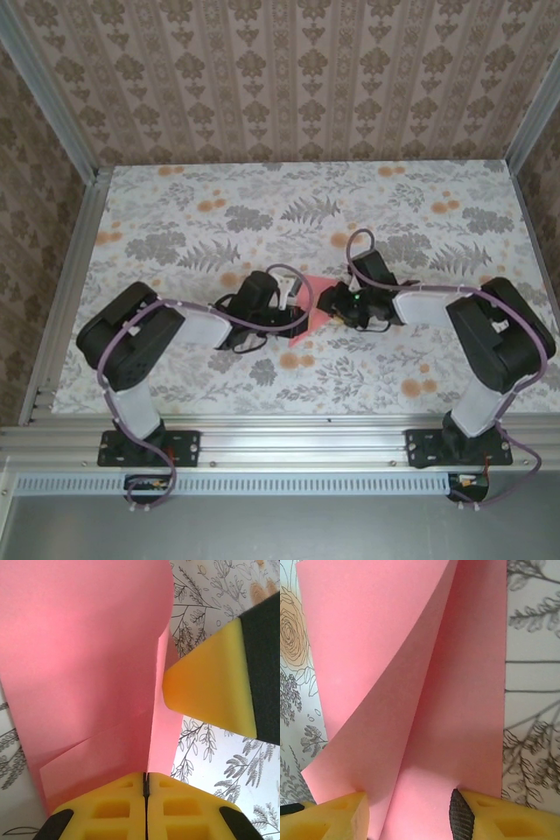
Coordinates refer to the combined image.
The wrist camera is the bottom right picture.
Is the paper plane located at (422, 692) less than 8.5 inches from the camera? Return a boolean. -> True
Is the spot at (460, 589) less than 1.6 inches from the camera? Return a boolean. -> False
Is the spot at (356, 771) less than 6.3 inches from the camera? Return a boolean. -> True
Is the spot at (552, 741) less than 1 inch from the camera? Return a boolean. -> False
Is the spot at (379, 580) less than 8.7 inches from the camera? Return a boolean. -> True
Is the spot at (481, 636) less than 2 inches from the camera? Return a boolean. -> False
